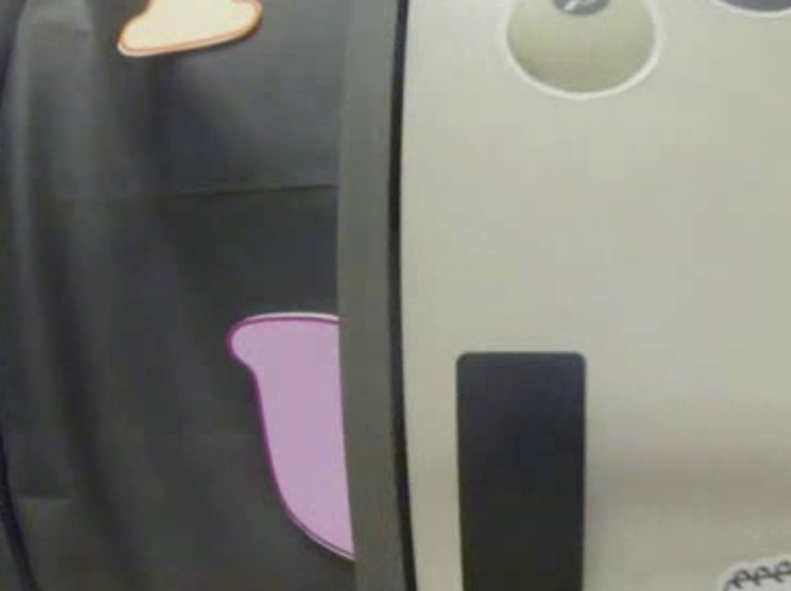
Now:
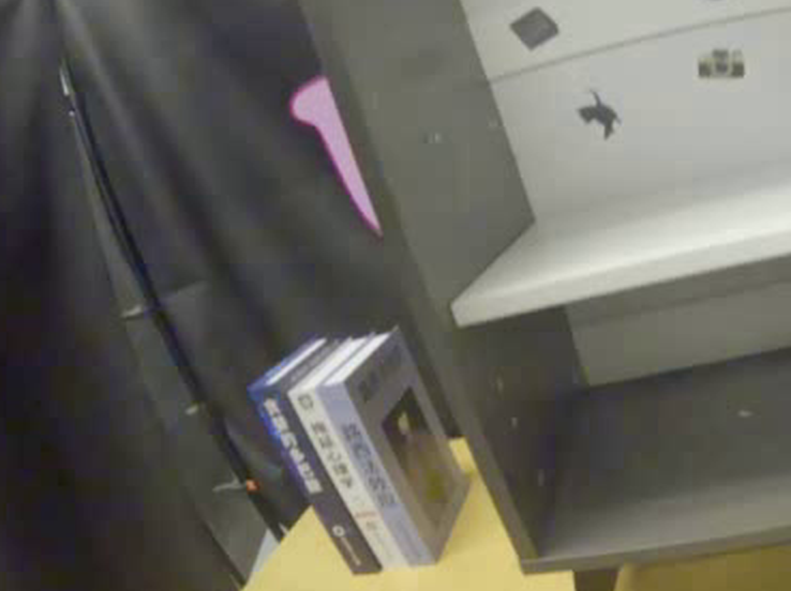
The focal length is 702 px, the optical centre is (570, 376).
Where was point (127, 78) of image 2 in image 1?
[50, 202]
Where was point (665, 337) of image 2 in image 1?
out of view
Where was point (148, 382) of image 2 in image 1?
out of view
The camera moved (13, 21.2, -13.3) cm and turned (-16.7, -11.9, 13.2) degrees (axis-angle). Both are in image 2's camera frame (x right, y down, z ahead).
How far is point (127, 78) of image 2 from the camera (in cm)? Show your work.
Match in image 1: (50, 202)
Lens distortion: too large to triangulate
Estimated depth ≈ 77.7 cm
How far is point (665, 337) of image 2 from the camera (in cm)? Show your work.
Match in image 1: out of view, so can't triangulate
Estimated depth ≈ 70.2 cm
